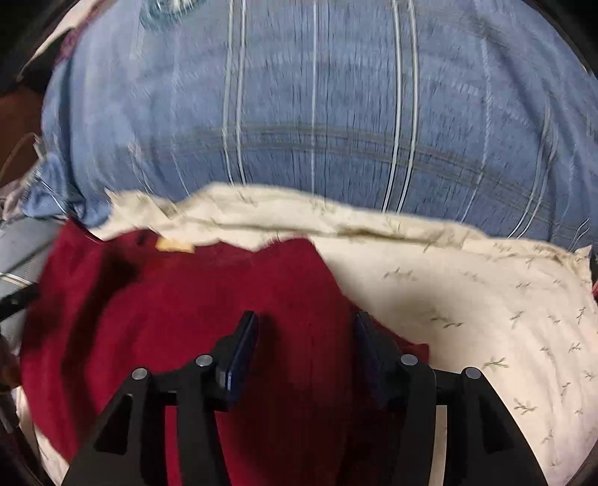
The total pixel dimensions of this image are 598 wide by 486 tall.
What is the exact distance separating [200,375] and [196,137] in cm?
26.2

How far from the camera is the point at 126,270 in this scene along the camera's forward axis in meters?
0.190

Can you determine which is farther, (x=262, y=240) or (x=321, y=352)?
(x=262, y=240)

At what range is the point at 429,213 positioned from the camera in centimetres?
22.6

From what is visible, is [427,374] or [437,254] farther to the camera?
[437,254]

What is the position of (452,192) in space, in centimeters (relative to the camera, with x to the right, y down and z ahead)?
(16.3, -6.8, 20.4)

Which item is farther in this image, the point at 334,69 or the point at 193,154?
the point at 193,154

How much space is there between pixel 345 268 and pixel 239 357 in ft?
0.464

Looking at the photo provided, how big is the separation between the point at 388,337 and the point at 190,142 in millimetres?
285

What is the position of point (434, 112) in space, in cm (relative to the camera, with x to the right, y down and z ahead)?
(13.0, -14.0, 16.7)

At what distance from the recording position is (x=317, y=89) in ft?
0.604

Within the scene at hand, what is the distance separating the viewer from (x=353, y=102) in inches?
7.26

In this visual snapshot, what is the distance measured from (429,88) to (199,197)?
0.299 metres

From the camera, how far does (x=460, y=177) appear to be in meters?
0.192

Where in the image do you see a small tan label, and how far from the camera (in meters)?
(173, 245), 0.226 meters

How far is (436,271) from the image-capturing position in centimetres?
19.3

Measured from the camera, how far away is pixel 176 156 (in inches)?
9.71

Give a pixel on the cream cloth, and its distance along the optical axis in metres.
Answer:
[486,318], 0.150 metres

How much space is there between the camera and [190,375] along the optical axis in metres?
0.066
